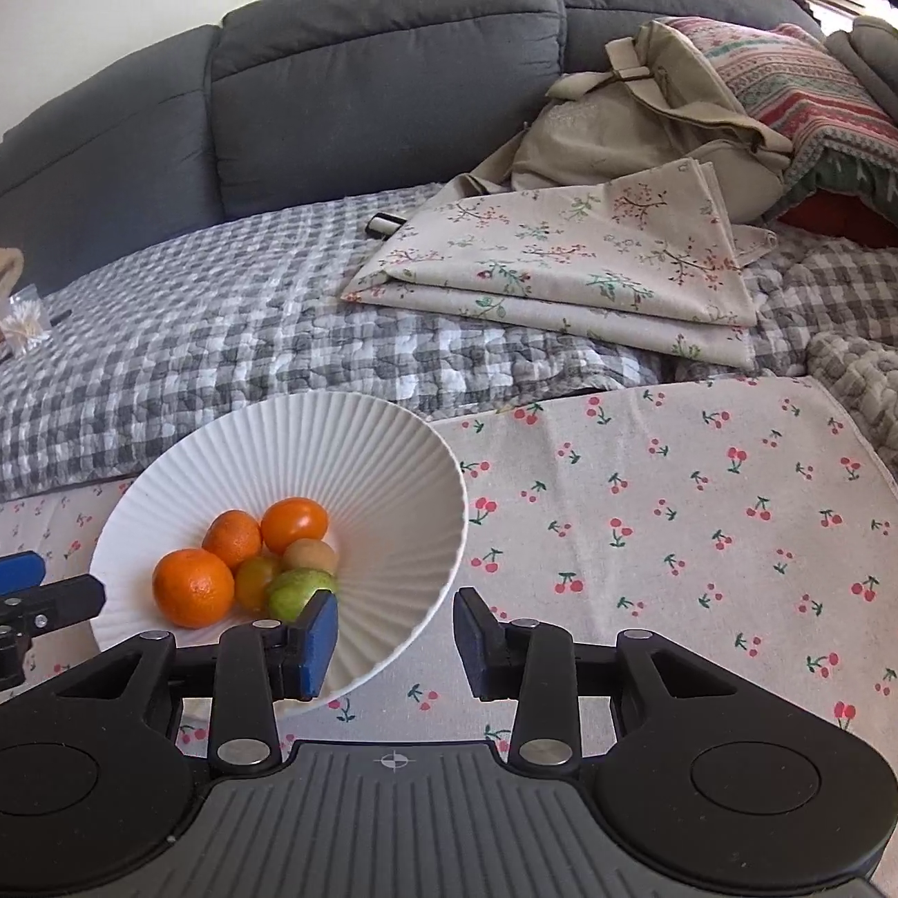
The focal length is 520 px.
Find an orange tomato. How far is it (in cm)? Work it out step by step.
Position in the image: (293, 519)
Opposite edges: (261, 534), (325, 511)
Size in the image = √((325 − 261)² + (534 − 511)²) = 68 px
Actual size ≈ 3.7 cm
Depth = focal length × actual size / size in the image = 520 × 3.7 / 68 = 28.3 cm
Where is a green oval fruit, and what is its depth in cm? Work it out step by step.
Position in the image: (293, 587)
Opposite edges: (268, 610), (322, 571)
Size in the image = √((322 − 268)² + (610 − 571)²) = 67 px
Actual size ≈ 3.2 cm
Depth = focal length × actual size / size in the image = 520 × 3.2 / 67 = 24.8 cm
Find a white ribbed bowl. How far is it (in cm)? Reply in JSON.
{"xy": [389, 484], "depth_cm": 28.5}
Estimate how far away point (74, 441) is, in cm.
38.8
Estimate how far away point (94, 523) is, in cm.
35.8
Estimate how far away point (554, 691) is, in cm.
7.0
